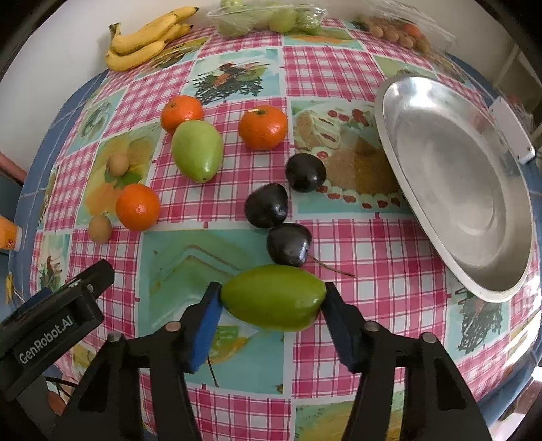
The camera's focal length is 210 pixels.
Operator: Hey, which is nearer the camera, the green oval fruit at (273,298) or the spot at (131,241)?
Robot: The green oval fruit at (273,298)
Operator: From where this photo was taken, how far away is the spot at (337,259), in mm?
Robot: 127 millimeters
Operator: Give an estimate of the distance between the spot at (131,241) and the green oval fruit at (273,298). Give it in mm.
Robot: 129 millimeters
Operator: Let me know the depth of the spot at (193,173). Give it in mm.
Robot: 127 millimeters
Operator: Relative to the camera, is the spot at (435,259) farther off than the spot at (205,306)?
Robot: Yes
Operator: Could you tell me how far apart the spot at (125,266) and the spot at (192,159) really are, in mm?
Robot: 103 millimeters
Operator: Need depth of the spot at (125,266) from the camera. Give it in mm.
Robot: 140 millimeters
